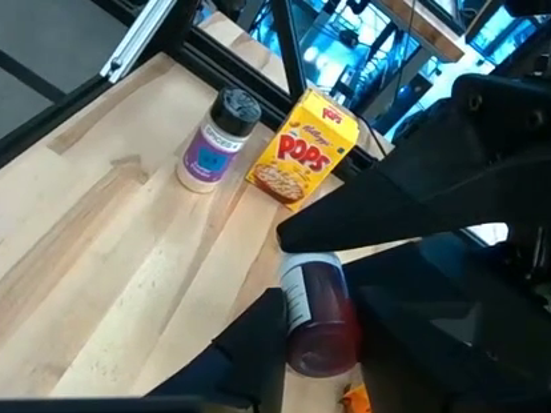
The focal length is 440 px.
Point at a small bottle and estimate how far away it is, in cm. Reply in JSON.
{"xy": [321, 324], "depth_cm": 9.3}
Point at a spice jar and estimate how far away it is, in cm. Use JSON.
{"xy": [214, 140], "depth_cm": 41.2}
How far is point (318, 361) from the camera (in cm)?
9.6
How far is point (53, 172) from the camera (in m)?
0.385
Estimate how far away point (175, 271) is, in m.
0.398
